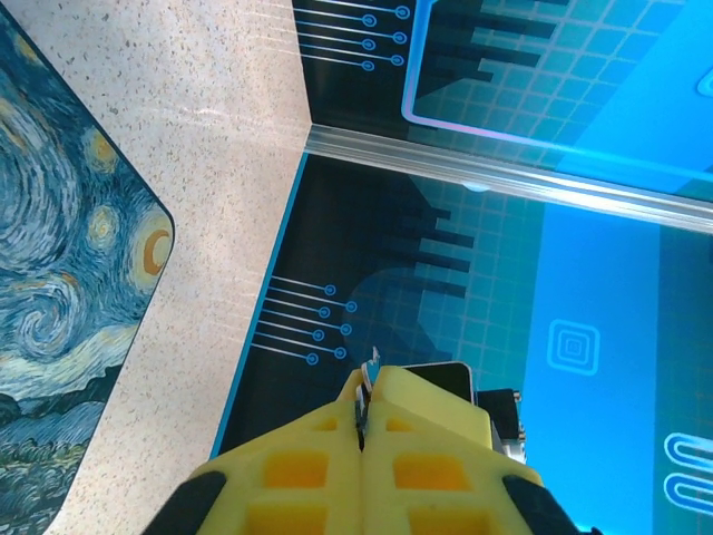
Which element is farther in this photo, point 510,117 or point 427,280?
point 427,280

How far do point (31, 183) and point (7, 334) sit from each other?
4.1 centimetres

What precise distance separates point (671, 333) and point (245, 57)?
711 millimetres

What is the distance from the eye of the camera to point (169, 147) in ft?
1.017

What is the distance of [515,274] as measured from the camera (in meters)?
0.696

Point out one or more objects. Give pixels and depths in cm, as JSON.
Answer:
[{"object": "metal corner post", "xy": [501, 178], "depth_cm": 72.4}]

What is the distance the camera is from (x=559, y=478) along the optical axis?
0.603 m

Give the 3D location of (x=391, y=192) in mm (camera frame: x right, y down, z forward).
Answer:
(60, -127, 743)

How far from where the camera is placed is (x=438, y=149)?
0.732m

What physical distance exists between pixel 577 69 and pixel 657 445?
52.9 cm

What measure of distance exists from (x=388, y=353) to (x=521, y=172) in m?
0.375

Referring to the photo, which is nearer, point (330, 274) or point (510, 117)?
point (510, 117)

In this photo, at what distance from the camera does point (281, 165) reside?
0.591 metres

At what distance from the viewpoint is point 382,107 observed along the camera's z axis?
2.181ft

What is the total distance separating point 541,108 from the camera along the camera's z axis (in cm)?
59.5

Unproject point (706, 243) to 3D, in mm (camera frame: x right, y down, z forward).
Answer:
(577, -38, 706)

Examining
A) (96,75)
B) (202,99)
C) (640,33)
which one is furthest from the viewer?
(640,33)

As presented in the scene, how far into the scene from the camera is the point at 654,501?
59.2cm
